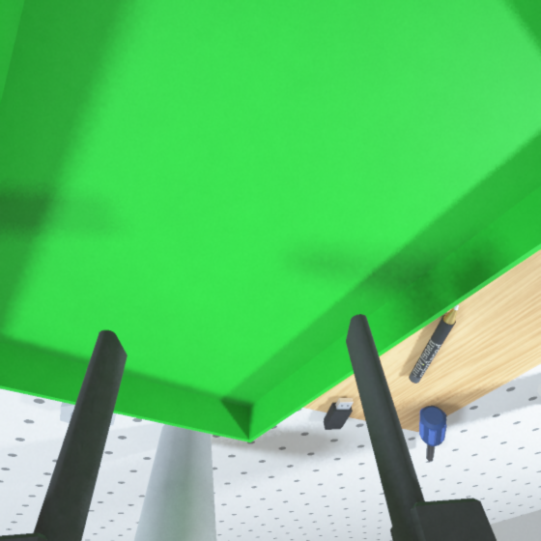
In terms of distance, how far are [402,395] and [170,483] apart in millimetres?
211

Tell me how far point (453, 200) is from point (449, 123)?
0.043 meters

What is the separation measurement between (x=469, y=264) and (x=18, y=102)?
222 mm

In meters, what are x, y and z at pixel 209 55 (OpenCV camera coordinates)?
(-0.023, -0.079, 0.133)

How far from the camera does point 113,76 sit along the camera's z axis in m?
0.135

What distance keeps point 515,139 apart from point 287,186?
0.346ft

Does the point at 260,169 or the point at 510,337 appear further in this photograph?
the point at 510,337

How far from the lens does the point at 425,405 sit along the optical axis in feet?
1.130

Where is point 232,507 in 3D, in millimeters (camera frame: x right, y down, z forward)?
(-56, 351, 535)

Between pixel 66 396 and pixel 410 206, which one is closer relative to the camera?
pixel 410 206

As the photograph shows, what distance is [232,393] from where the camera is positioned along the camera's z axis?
301 mm

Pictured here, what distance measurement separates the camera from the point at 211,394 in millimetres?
300

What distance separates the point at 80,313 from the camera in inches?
8.71

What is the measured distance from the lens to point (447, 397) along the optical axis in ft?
1.106

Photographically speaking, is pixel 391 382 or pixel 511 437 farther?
pixel 511 437

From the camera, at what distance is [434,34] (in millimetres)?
133

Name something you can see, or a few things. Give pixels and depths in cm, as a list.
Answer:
- pen (434, 345): 26.1 cm
- plug (338, 413): 32.2 cm
- tray (254, 189): 17.2 cm
- screwdriver (432, 429): 32.9 cm
- cup (180, 489): 28.5 cm

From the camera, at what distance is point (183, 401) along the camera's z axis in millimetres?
286
